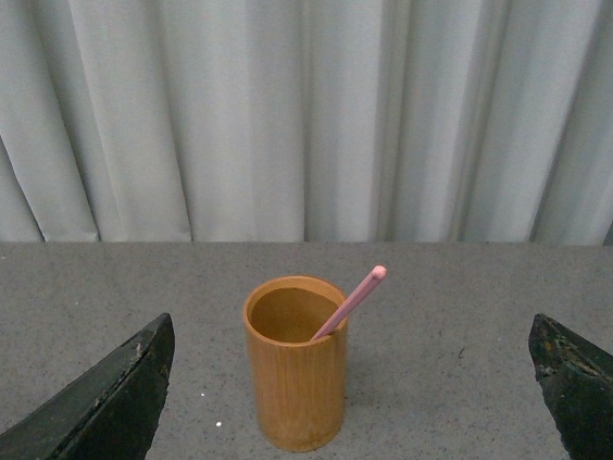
Please tell me the depth of the point at <393, 357> as seen from the camera. Use cm. Roughly is fine.
Answer: 46 cm
Is the point at <137, 397> located more distant from the camera compared to the point at <484, 390>? Write 1 for yes and 0 for no.
Answer: 0
nearer the camera? the point at <305, 310> or the point at <360, 243>
Answer: the point at <305, 310>
the depth at the point at <339, 238>? Use cm. Roughly is fine.
Answer: 69 cm
How far is the point at <604, 193> from where the picture was taken? Use cm. Roughly is fine.
Answer: 63 cm
